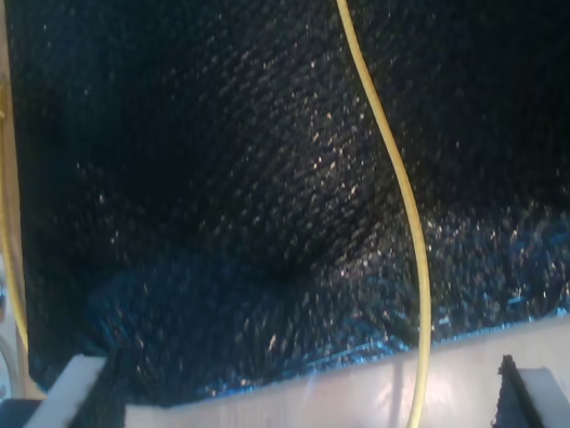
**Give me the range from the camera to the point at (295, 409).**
17.0 inches

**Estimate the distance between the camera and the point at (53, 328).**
15.3 inches

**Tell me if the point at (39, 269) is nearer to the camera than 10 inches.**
No

